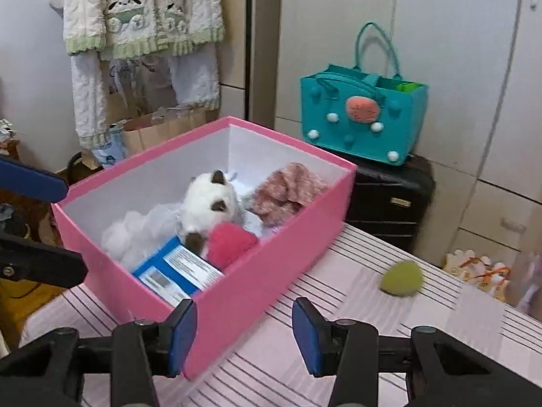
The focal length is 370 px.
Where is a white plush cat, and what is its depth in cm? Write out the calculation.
Position in the image: (205, 200)
Edge pixels: (180, 225), (235, 189)
Size in pixels = sqrt((235 - 180)^2 + (225 - 189)^2) = 66 px
Physical size: about 8.1 cm
Distance from the camera = focal length * physical size / size in pixels = 370 * 8.1 / 66 = 45.4 cm
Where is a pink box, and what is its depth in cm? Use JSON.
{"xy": [261, 278], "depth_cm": 33.6}
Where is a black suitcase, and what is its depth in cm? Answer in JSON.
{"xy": [394, 195], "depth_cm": 90.4}
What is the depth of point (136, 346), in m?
0.086
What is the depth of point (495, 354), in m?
0.332
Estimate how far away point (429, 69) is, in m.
0.866
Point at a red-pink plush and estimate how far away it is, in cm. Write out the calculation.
Position in the image: (230, 244)
Edge pixels: (209, 262), (243, 228)
Size in pixels = sqrt((243 - 209)^2 + (262 - 228)^2) = 48 px
Physical size: about 5.5 cm
Distance from the camera = focal length * physical size / size in pixels = 370 * 5.5 / 48 = 42.4 cm
